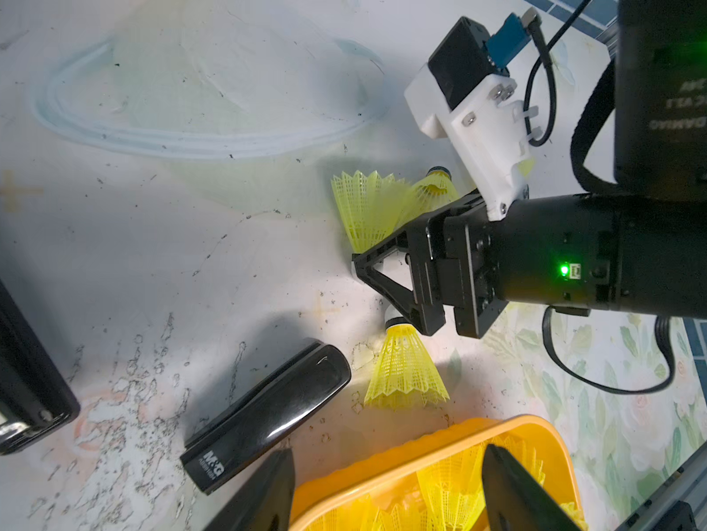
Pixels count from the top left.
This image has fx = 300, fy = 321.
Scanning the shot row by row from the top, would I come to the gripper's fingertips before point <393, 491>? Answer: Yes.
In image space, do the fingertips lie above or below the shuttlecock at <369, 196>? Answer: The fingertips appear below the shuttlecock at <369, 196> in the image.
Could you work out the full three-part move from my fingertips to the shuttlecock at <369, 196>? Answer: Relative to the jaws and in their own frame, the shuttlecock at <369, 196> is 16 mm left, 37 mm up and 184 mm forward.
